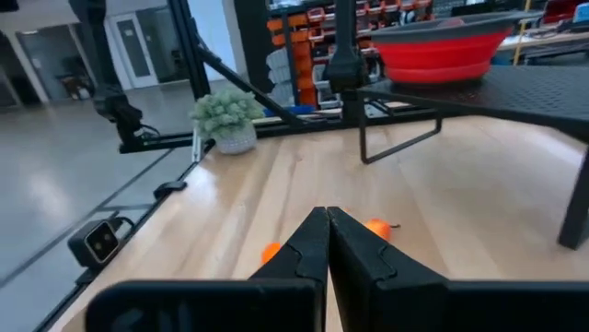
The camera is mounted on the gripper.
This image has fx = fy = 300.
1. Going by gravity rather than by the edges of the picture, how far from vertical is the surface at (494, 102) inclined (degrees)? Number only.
87
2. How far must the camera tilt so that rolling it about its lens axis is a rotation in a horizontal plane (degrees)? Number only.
66
